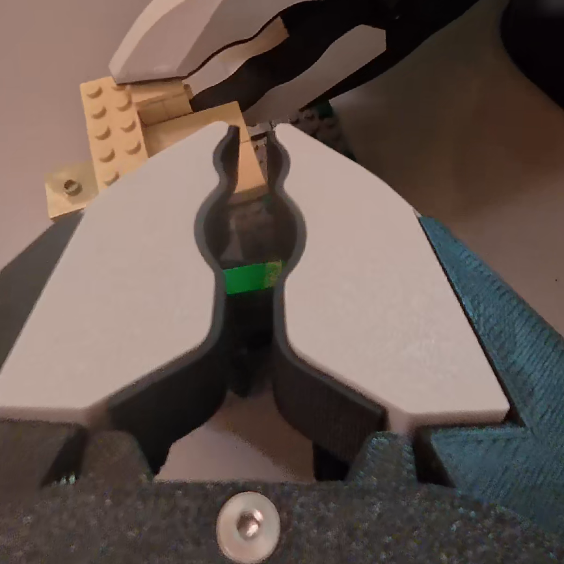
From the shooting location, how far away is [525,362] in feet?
0.25

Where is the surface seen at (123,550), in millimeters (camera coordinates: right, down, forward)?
(-15, 23, 53)

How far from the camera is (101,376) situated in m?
0.07

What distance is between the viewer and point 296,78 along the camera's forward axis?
174mm

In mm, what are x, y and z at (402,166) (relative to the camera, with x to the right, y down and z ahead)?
(58, -59, 250)

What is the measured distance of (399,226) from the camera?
0.309 ft

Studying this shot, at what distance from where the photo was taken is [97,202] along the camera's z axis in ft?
0.31

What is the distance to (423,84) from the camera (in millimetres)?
262

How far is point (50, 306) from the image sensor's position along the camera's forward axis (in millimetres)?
77

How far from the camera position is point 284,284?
83 millimetres

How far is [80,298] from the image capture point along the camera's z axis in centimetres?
7.8

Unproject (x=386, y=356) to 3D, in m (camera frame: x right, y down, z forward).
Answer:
(0.013, 0.008, 0.075)
